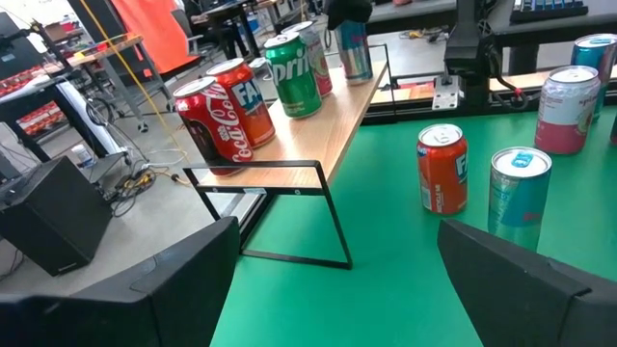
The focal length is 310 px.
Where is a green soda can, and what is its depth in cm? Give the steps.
Position in the image: (285, 48)
Edges: (280, 35), (306, 115)
Apparent size = sqrt((306 - 280)^2 + (115 - 35)^2) = 84 px
Physical size ≈ 12.5 cm
Depth = focal length * physical size / apparent size = 310 * 12.5 / 84 = 46.1 cm
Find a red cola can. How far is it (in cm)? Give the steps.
Position in the image: (204, 104)
Edges: (191, 136), (236, 112)
Apparent size = sqrt((236 - 191)^2 + (136 - 112)^2) = 51 px
Physical size ≈ 6.3 cm
Depth = focal length * physical size / apparent size = 310 * 6.3 / 51 = 38.3 cm
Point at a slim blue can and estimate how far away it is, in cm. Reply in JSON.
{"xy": [522, 164], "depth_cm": 31.1}
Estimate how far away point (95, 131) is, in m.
3.001
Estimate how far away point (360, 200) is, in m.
0.541
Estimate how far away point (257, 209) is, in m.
0.578
